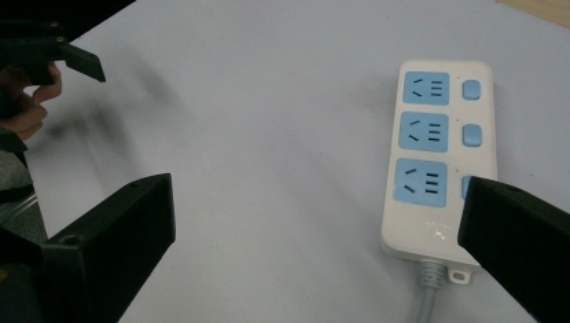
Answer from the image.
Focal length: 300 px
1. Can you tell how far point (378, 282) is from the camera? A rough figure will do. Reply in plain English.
Point (378, 282) sits 21 cm from the camera.
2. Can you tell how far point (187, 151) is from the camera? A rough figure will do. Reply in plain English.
Point (187, 151) sits 31 cm from the camera.
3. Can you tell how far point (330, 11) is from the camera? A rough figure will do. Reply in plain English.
Point (330, 11) sits 35 cm from the camera.
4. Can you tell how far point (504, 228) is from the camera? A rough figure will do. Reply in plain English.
Point (504, 228) sits 8 cm from the camera.
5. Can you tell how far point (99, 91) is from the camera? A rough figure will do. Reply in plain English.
Point (99, 91) sits 39 cm from the camera.
